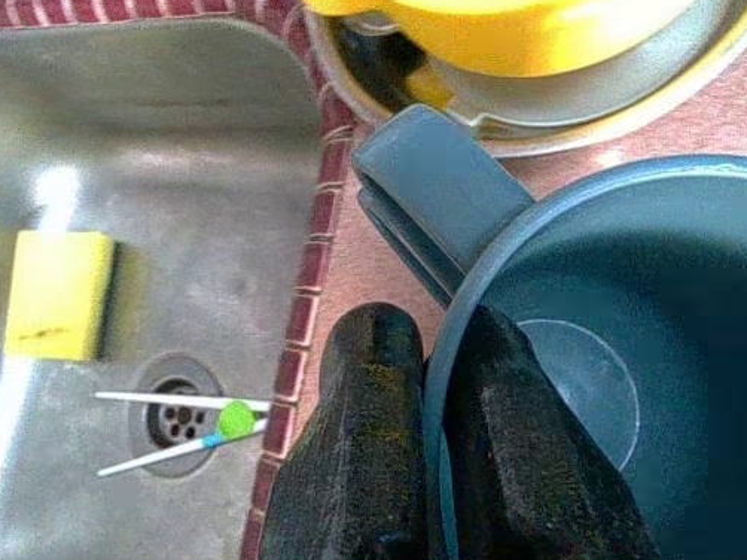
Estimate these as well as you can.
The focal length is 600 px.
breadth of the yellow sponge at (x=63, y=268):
7.1 centimeters.
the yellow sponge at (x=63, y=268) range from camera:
44.0 centimeters.
